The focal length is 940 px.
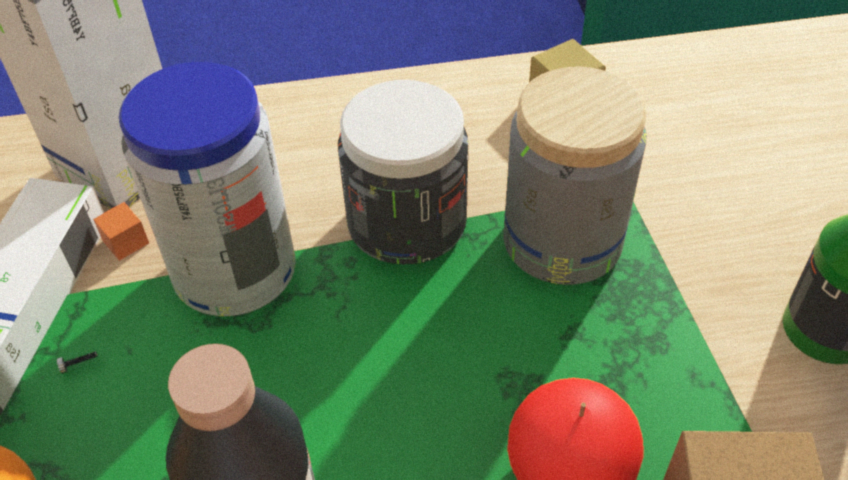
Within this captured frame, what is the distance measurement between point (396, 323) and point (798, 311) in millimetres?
241

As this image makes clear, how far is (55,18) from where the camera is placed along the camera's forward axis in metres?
0.53

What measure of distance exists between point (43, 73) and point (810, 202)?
0.51m

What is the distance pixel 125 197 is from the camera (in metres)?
0.65

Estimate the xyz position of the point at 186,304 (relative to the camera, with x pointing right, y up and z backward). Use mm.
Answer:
(-151, -41, -597)

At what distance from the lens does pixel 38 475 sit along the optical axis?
52.3 cm

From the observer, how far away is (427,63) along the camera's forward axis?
2205 millimetres

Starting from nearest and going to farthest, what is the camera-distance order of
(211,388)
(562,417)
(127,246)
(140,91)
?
(211,388), (562,417), (140,91), (127,246)

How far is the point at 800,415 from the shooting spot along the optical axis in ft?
1.77

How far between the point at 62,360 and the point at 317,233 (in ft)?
0.59

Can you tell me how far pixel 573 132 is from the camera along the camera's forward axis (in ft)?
1.70

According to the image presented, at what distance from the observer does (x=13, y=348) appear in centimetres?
55.2

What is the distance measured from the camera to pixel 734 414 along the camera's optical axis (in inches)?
21.21

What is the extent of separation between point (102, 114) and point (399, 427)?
272 millimetres

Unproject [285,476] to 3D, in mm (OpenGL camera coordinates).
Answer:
(-56, -96, -380)

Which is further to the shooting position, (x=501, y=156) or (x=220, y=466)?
(x=501, y=156)

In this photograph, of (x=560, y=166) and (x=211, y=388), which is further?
(x=560, y=166)
